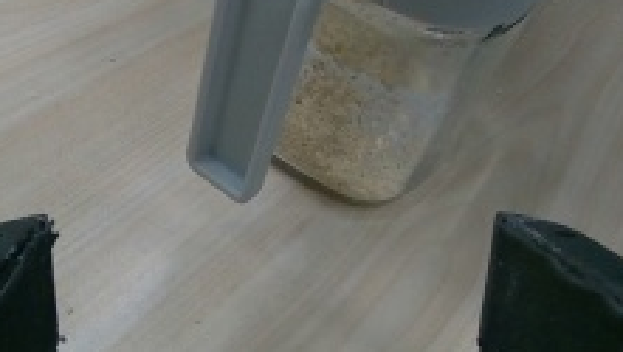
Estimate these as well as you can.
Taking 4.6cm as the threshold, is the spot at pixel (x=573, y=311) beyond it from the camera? Yes.
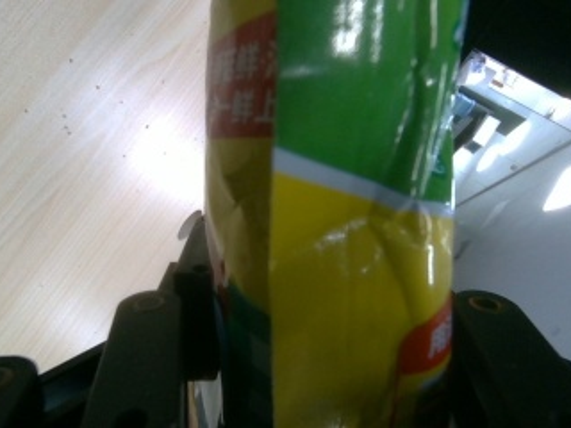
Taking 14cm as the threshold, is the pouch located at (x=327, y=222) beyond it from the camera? No.
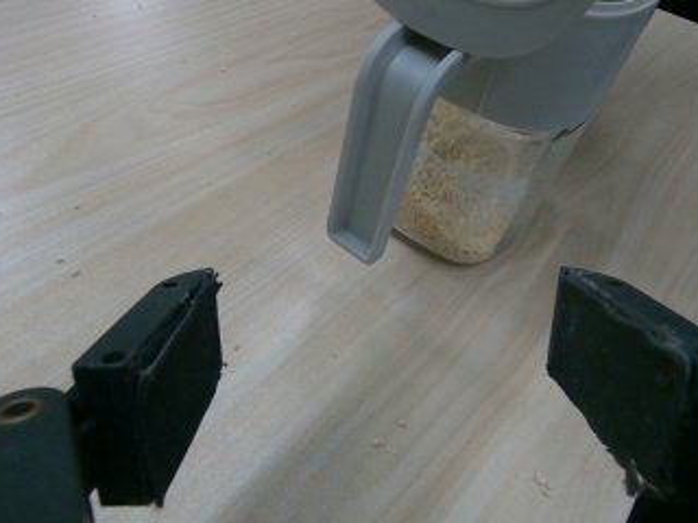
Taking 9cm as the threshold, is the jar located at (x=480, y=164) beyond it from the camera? Yes.
